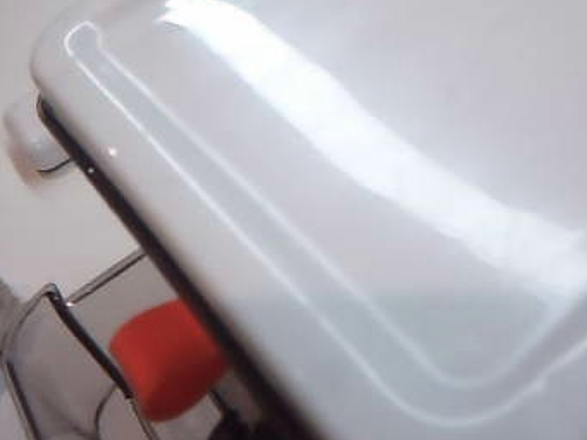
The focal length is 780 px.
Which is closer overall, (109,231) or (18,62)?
(109,231)

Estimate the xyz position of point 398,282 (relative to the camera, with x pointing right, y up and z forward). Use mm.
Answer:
(12, -7, 87)

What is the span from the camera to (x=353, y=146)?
0.104 metres

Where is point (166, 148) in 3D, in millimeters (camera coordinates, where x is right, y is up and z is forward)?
(-19, 10, 115)

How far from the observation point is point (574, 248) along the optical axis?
0.272ft

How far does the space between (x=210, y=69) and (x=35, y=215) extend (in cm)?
27.6

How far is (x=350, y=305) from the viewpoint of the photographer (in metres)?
0.086

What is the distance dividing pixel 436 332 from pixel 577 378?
1.5 cm

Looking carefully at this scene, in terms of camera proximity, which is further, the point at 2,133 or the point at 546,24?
the point at 2,133

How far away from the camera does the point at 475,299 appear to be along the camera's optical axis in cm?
8.2

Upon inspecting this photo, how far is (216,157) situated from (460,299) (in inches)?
1.70

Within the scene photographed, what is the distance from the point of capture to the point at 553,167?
0.092 meters

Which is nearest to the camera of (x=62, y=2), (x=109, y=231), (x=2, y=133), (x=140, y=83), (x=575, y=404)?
(x=575, y=404)

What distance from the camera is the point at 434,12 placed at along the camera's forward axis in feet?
0.393

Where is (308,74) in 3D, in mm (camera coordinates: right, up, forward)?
(2, 22, 118)

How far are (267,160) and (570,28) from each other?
0.154 feet

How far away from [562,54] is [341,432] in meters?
0.061

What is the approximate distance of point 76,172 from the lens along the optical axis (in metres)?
0.391

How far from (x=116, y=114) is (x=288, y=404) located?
0.061 m

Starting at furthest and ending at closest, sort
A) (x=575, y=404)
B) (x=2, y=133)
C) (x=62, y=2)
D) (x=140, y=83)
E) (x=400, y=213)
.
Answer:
(x=62, y=2), (x=2, y=133), (x=140, y=83), (x=400, y=213), (x=575, y=404)

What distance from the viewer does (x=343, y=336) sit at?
84 millimetres

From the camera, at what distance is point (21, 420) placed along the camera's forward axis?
0.299m

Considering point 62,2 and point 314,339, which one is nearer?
point 314,339
